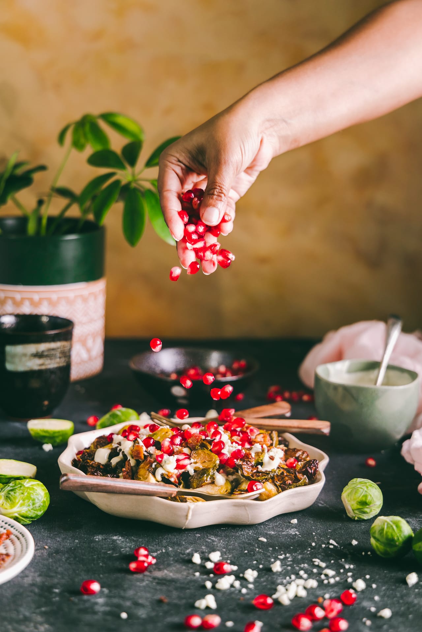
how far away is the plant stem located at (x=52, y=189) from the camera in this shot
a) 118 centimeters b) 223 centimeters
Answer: a)
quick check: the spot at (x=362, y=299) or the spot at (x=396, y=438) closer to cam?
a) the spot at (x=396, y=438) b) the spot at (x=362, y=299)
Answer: a)
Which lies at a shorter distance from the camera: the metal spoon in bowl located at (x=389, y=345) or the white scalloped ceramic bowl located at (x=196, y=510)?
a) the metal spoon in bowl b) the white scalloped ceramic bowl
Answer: b)
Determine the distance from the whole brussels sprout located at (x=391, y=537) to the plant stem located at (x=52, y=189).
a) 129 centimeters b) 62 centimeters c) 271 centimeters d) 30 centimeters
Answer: b)
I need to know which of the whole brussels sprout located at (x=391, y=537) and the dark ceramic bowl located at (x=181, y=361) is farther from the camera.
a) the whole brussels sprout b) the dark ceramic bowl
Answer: b)
